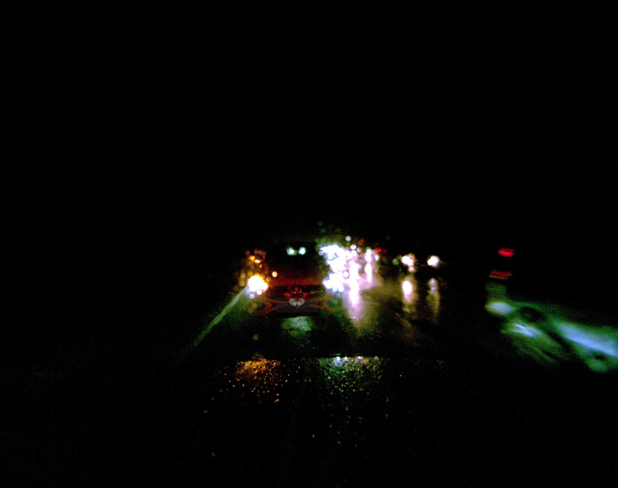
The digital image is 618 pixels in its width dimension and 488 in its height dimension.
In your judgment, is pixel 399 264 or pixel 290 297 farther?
pixel 399 264

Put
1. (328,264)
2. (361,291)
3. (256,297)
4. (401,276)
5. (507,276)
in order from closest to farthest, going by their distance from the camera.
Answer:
(507,276) < (256,297) < (328,264) < (361,291) < (401,276)

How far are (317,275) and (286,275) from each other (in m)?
0.65

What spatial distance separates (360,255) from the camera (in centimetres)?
2066

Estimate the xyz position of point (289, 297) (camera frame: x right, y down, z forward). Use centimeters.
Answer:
(-37, 89, 378)

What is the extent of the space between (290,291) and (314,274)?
85cm

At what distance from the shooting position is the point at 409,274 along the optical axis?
447 inches

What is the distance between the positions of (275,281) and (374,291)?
461 centimetres

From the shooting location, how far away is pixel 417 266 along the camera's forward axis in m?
10.7

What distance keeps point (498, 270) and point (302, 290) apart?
2.82m

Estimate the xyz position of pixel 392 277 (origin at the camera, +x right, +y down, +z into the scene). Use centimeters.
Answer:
(406, 151, 1070)

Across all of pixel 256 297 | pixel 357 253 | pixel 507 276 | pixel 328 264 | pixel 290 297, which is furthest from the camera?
pixel 357 253

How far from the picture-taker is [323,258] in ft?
17.7

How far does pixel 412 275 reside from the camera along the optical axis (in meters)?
11.1

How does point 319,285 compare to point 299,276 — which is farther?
point 299,276

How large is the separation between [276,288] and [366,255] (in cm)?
1774

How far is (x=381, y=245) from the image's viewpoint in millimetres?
66650

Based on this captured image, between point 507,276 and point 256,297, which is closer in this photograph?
point 507,276

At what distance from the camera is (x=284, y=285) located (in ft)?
12.9

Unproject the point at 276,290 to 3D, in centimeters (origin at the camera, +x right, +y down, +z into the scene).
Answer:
(-59, 77, 378)

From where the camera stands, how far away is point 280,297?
3742mm

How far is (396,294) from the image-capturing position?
6.67m

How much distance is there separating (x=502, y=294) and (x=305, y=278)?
290cm
